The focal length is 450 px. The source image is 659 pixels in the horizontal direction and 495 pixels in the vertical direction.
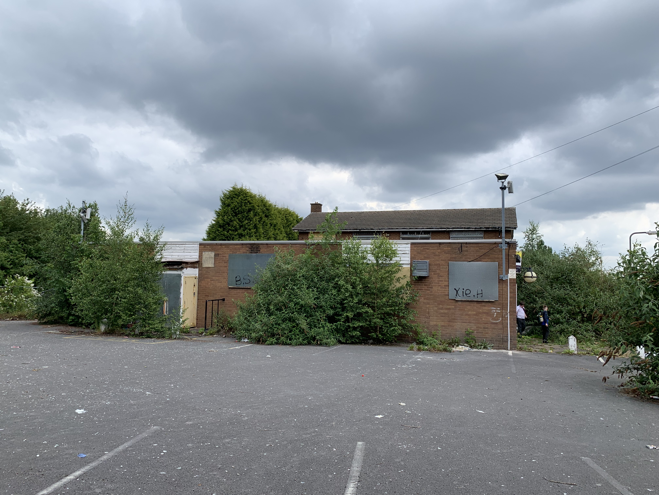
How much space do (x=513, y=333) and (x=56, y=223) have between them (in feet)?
58.2

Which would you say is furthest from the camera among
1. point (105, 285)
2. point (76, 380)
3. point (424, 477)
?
point (105, 285)

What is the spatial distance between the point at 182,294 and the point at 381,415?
1370 cm

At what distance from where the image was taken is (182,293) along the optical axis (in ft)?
59.6

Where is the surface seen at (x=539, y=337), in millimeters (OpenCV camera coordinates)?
(9582, 4084, 20547)

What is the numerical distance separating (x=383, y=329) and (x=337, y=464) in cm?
1135

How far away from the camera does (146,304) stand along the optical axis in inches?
606

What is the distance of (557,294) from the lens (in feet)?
66.3

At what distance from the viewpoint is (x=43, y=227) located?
37.0 metres

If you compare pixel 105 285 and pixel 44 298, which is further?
pixel 44 298

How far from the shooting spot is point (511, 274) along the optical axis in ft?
51.7

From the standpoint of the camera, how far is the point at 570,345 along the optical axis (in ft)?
51.3

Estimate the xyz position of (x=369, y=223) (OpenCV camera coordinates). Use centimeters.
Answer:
(251, -149, 2820)

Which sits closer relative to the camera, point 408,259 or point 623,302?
point 623,302

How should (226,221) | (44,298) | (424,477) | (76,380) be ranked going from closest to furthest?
(424,477), (76,380), (44,298), (226,221)

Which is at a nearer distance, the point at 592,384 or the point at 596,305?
the point at 592,384

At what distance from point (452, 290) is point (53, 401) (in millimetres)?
12801

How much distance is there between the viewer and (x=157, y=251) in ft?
53.4

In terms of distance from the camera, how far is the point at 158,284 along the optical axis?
53.7 ft

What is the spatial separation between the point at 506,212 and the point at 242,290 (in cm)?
1688

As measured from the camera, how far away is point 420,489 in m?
3.85

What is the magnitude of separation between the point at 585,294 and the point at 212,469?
20.1 meters

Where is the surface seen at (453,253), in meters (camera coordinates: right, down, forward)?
(4.50, 0.20, 16.31)
